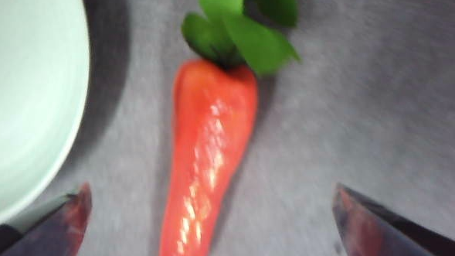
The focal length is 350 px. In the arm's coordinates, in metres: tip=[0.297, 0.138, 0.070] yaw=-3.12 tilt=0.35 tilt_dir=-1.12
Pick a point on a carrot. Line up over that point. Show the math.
Carrot: at (208, 149)
Going straight down, the gripper lands at: (224, 175)
Gap right in the picture ≈ -0.007 m
Gap up in the picture ≈ 0.013 m
Picture right, in the arm's axes = (cos(yaw), sin(yaw)) = (cos(-3.12), sin(-3.12)) = (-1.000, -0.022)
Picture up, in the arm's axes = (-sin(yaw), cos(yaw)) = (0.022, -1.000)
Move = gap right · picture right + gap up · picture up = -0.007 · (-1.000, -0.022) + 0.013 · (0.022, -1.000) = (0.007, -0.013) m
Target = tip + move = (0.297, 0.138) + (0.007, -0.013) = (0.304, 0.125) m
Length of the move = √(0.007² + (-0.013)²) = 0.015 m
Lined up to begin with (within 0.02 m)? 0.015 < 0.02, so yes
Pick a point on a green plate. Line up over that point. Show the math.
Green plate: at (15, 80)
Going straight down, the gripper lands at: (224, 175)
Gap right in the picture ≈ -0.129 m
Gap up in the picture ≈ 0.047 m
Picture right, in the arm's axes = (cos(yaw), sin(yaw)) = (cos(-3.12), sin(-3.12)) = (-1.000, -0.022)
Picture up, in the arm's axes = (-sin(yaw), cos(yaw)) = (0.022, -1.000)
Move = gap right · picture right + gap up · picture up = -0.129 · (-1.000, -0.022) + 0.047 · (0.022, -1.000) = (0.130, -0.044) m
Target = tip + move = (0.297, 0.138) + (0.130, -0.044) = (0.427, 0.094) m
Length of the move = √(0.130² + (-0.044)²) = 0.137 m
Lined up to begin with (within 0.02 m)? 0.137 ≥ 0.02, so no
